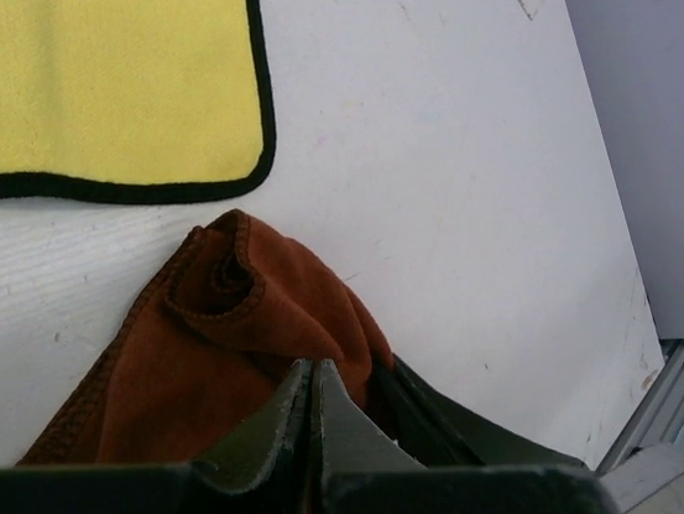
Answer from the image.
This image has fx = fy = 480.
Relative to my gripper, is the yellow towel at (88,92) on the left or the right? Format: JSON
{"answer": "left"}
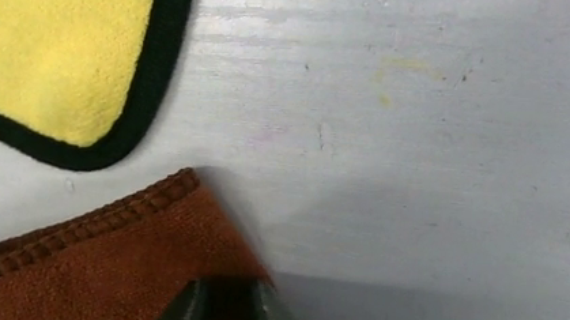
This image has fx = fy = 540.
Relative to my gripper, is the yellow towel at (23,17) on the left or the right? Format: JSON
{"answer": "left"}
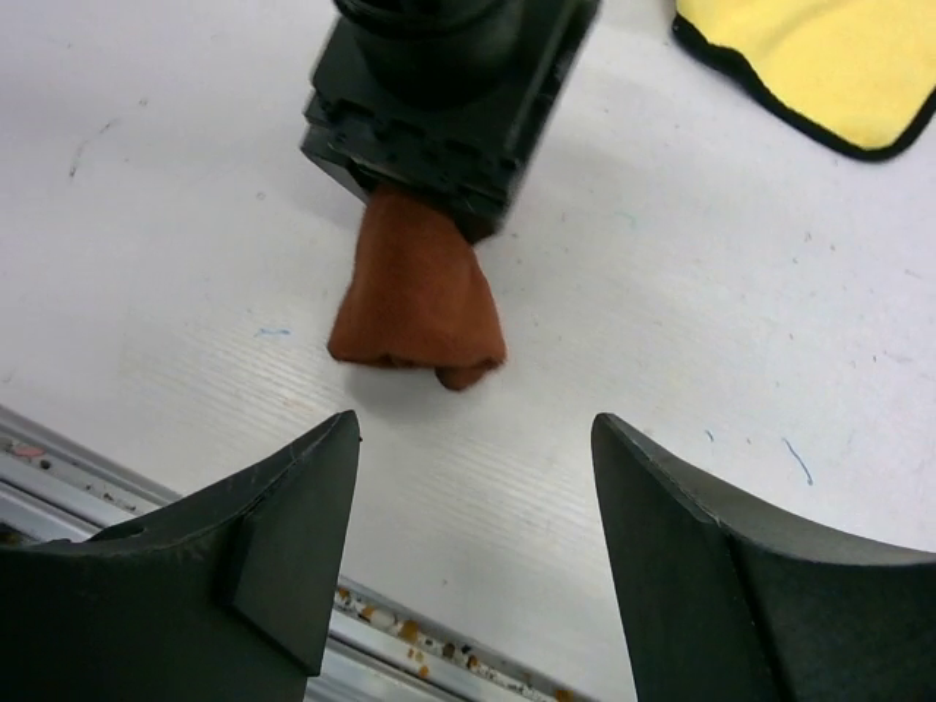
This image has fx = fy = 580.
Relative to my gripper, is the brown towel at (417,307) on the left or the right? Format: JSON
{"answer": "left"}
